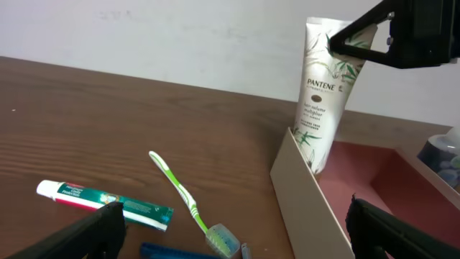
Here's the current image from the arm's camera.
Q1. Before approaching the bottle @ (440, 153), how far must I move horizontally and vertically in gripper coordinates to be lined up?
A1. right 33.8 centimetres; down 12.7 centimetres

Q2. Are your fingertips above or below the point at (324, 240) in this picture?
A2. above

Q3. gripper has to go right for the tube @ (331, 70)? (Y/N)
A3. Y

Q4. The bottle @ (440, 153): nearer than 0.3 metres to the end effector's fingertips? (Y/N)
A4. N

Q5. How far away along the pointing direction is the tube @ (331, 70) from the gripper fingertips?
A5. 18.7 centimetres

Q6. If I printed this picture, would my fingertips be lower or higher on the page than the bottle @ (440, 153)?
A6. lower

